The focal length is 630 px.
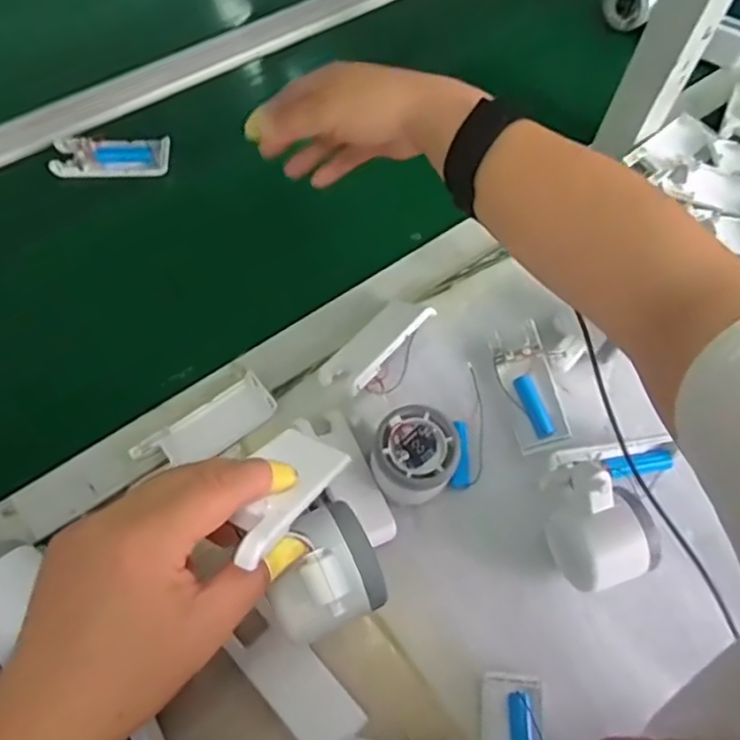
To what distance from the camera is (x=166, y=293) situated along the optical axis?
0.65 m

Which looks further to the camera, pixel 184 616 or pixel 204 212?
pixel 204 212

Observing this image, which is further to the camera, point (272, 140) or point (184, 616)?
point (272, 140)

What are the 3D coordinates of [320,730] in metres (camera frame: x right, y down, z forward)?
(-0.029, 0.216, 0.377)

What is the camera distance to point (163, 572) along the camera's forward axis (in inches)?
9.11

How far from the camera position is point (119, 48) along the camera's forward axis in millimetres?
841

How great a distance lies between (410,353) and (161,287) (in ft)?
0.96

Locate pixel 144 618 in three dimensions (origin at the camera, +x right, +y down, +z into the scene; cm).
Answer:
(-8.0, 8.9, 22.5)

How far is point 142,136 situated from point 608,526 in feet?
1.75

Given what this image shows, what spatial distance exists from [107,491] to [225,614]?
24.4 centimetres

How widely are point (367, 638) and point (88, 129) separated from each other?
1.681 feet

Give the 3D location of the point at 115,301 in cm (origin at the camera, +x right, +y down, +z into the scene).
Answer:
(-25.1, -6.8, 62.2)

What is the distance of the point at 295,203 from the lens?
2.187 ft

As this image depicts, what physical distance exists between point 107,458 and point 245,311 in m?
0.26

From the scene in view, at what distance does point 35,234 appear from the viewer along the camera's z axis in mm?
574

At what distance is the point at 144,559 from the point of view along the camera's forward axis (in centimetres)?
23.0

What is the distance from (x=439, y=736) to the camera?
390 millimetres

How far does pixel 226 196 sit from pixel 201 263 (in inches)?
2.92

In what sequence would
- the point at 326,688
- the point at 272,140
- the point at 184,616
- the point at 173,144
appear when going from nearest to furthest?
1. the point at 184,616
2. the point at 326,688
3. the point at 272,140
4. the point at 173,144

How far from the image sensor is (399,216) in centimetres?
66.8

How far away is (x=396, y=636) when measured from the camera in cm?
41.2

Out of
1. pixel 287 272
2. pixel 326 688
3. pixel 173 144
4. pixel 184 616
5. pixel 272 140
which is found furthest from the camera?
pixel 287 272

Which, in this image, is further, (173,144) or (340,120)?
(173,144)
